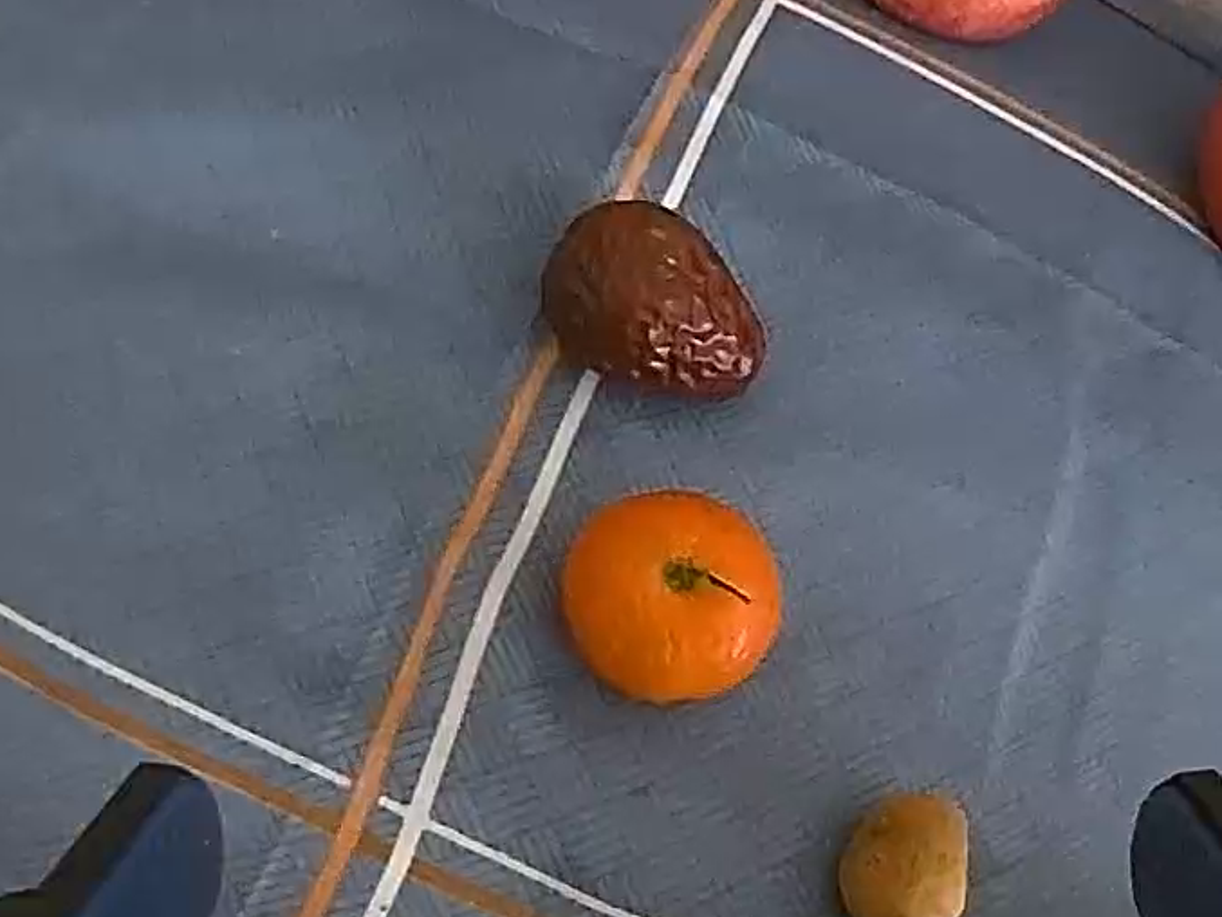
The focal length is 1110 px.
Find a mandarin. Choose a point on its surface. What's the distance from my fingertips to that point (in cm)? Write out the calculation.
Where the fingertips would meet: at (666, 732), depth ≈ 13.1 cm
Mandarin: at (672, 596), depth ≈ 17.3 cm
Forward = object depth − fingertip depth = 17.3 − 13.1 = 4.2 cm
Right of the fingertips ≈ 0.1 cm
Down from the fingertips ≈ -1.1 cm
Straight-line distance = √(forward² + right² + down²) = √(4.2² + 0.1² + (-1.1)²) = 4.3 cm
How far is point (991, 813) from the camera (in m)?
0.196
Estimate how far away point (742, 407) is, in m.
0.217
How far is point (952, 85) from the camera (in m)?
0.275
